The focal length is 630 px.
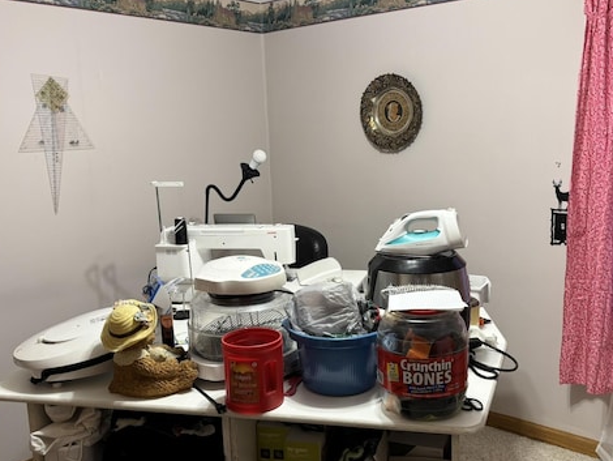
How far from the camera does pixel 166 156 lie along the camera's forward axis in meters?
3.37

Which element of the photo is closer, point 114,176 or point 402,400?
point 402,400

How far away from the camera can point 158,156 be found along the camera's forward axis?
3327 millimetres

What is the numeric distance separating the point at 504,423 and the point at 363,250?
3.83ft

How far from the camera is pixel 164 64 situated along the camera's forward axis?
333 cm

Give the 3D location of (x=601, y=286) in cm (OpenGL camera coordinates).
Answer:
(122, -23, -259)

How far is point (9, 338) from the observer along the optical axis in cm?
281

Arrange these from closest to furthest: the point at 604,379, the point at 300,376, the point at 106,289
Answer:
the point at 300,376, the point at 604,379, the point at 106,289

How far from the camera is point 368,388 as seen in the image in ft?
5.59

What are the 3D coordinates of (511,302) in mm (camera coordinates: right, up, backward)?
(1001, -349, -3059)

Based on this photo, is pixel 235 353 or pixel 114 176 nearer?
pixel 235 353

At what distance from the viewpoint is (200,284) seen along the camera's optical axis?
182cm

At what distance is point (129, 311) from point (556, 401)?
217 centimetres

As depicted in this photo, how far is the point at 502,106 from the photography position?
2946 millimetres

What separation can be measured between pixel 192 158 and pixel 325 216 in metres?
0.82

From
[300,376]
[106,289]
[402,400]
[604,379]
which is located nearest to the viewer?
[402,400]

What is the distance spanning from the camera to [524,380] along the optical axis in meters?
3.08

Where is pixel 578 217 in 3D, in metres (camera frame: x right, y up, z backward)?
(1.15, 0.05, -2.64)

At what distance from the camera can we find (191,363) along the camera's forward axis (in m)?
1.77

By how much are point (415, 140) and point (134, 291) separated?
1.64 m

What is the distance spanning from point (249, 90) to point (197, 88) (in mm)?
382

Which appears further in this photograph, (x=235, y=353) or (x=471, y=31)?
(x=471, y=31)

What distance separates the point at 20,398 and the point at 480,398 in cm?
127
